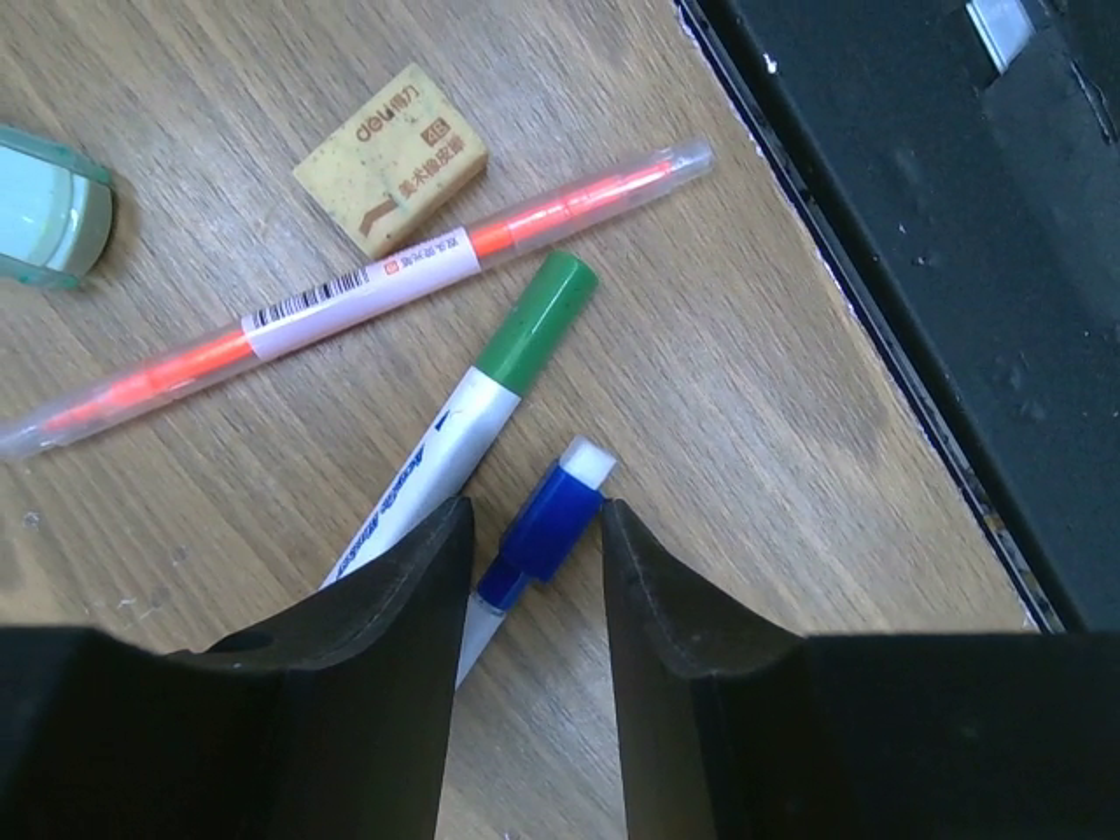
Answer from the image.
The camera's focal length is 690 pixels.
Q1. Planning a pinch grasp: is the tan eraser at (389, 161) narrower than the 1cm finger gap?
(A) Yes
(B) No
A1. B

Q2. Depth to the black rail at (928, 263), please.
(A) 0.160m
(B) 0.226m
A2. A

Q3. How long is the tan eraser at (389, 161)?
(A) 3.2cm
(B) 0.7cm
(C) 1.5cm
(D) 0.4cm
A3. A

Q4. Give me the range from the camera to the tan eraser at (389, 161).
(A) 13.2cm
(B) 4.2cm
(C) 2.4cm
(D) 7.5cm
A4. A

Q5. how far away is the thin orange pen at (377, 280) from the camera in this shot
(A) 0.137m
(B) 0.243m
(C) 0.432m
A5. A

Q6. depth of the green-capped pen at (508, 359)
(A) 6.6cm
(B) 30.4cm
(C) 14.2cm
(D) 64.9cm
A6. C

